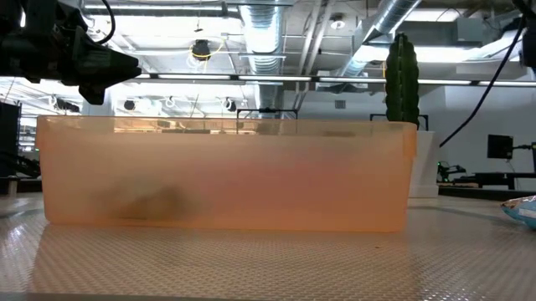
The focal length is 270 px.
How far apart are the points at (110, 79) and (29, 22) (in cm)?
12.0
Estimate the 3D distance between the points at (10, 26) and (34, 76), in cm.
8.5
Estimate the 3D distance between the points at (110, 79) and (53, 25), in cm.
10.8
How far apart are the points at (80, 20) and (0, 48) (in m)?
0.111
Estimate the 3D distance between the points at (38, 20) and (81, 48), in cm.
6.4
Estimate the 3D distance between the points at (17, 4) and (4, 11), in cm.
2.4
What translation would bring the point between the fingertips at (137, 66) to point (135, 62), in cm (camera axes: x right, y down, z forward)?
0.3, -0.2, -1.4
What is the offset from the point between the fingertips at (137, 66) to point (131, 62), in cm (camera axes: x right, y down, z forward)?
-0.1, -0.1, -1.7
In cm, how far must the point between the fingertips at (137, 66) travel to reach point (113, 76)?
4.0
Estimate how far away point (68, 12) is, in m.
0.382
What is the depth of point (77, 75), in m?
0.403
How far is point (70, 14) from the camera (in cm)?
39.0
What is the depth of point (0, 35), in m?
0.353
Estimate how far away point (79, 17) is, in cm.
40.9
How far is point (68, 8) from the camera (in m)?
0.384
